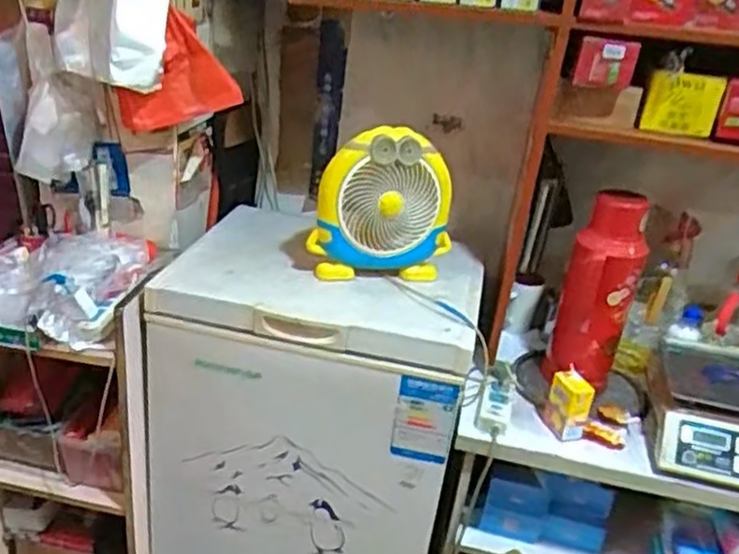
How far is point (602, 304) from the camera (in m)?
1.324
